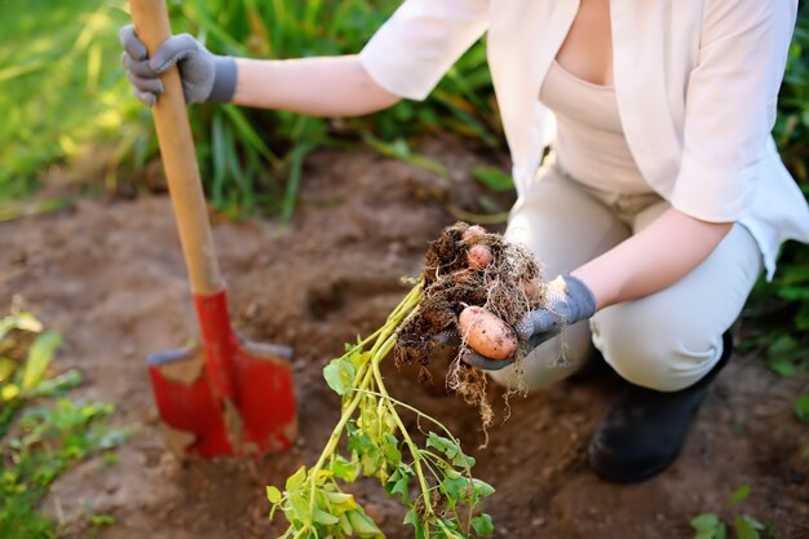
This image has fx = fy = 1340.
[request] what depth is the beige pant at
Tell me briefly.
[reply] The beige pant lies at roughly 1.9 meters from the camera.
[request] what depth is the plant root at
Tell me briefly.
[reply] The plant root lies at roughly 1.6 meters from the camera.
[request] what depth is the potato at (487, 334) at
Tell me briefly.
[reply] The potato at (487, 334) lies at roughly 1.5 meters from the camera.
